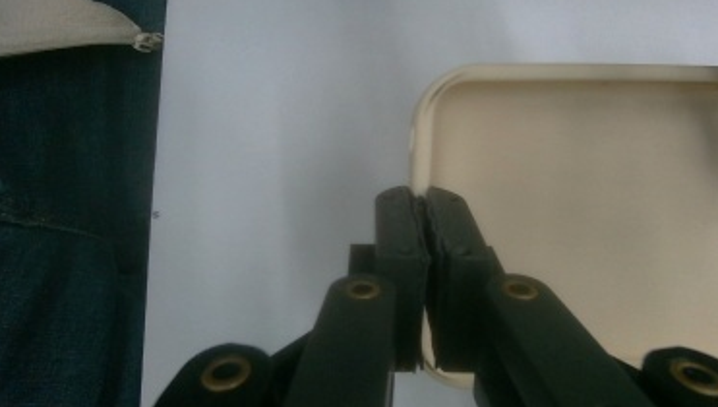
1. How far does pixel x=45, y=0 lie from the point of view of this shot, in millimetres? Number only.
223
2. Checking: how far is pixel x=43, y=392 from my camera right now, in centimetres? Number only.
20.7
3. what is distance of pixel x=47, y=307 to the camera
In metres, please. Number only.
0.216
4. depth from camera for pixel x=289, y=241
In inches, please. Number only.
7.4
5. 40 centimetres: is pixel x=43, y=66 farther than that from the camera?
No.
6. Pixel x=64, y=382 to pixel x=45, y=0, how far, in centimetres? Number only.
19.4
